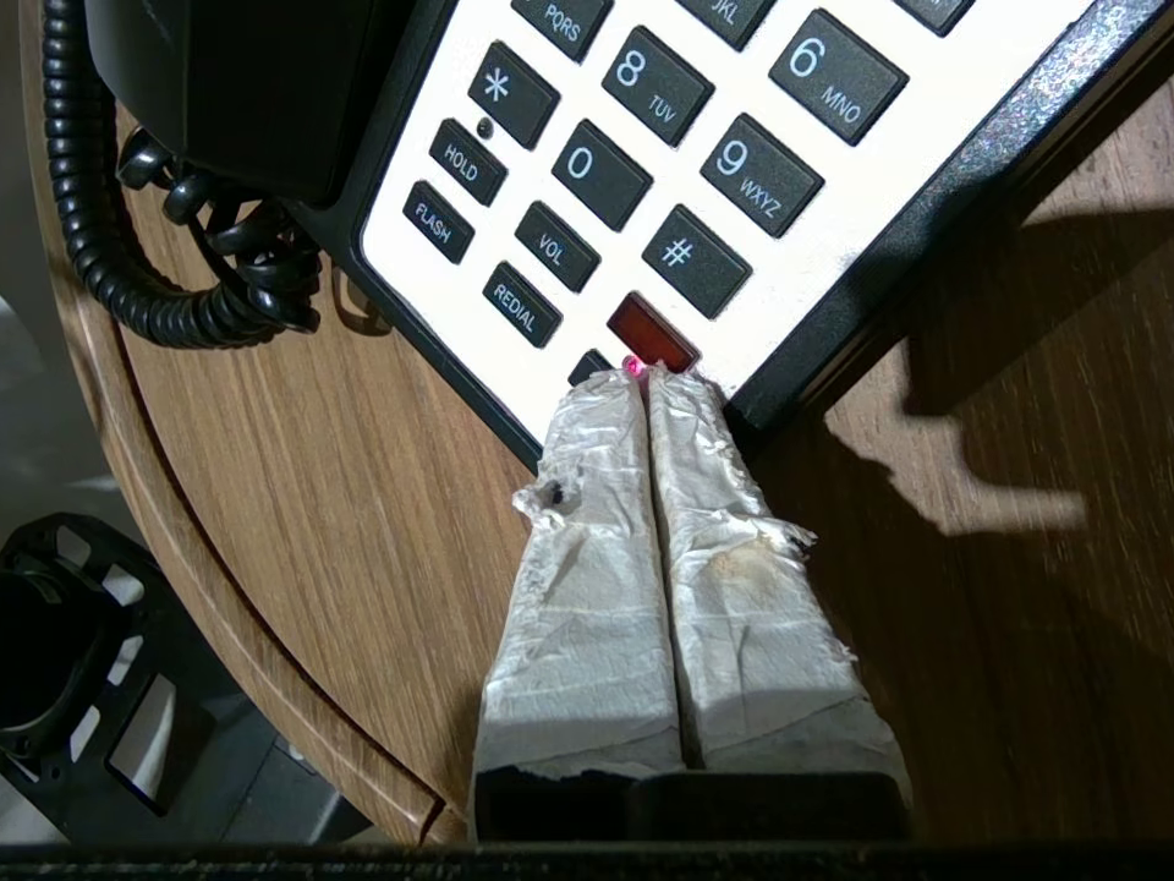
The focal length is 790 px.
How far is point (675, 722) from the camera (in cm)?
7.2
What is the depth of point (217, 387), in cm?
22.3
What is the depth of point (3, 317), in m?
0.428
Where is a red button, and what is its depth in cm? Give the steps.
Position in the image: (637, 326)
Opposite edges: (618, 307), (684, 370)
Size in pixels = √((684 − 618)² + (370 − 307)²) = 91 px
Actual size ≈ 1.4 cm
Depth = focal length × actual size / size in pixels = 790 × 1.4 / 91 = 12.2 cm
